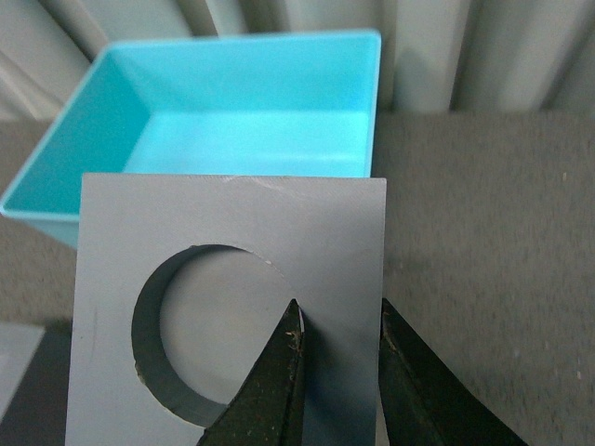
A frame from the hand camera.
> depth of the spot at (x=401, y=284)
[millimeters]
Approx. 331 mm
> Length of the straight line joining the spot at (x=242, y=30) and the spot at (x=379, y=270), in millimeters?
Approx. 391 mm
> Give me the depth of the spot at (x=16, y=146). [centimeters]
Approx. 52.1 cm
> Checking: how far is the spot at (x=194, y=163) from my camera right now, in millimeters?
Approx. 449 mm
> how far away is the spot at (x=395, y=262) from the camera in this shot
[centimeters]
Approx. 34.3 cm
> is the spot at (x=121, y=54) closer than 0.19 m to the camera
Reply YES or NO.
NO
